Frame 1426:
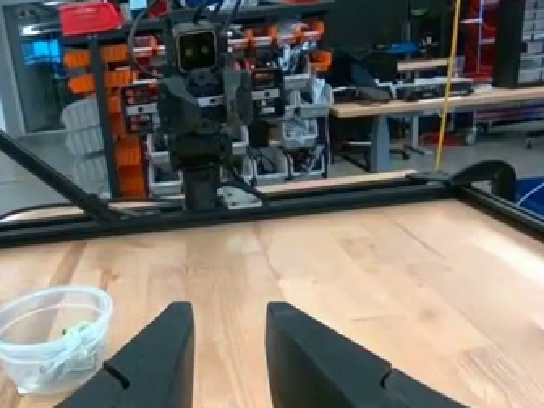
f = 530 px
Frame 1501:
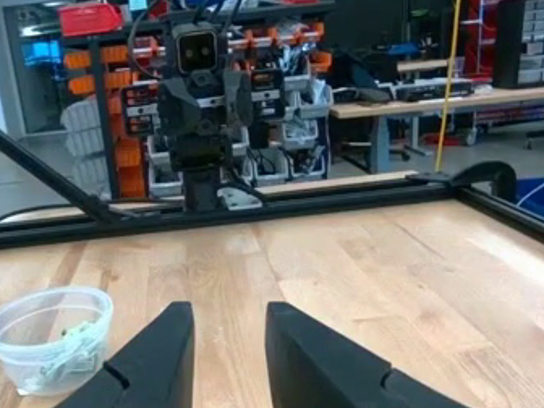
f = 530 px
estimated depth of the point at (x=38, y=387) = 0.372 metres.
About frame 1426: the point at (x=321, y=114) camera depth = 2.361 metres.
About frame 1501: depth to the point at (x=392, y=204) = 0.803 metres.
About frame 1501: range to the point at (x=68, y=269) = 0.622 metres.
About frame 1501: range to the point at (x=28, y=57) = 4.775 metres.
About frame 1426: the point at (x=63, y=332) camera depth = 0.432 metres.
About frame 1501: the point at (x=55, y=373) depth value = 0.370 metres.
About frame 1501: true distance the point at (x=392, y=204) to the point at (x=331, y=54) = 1.785 metres.
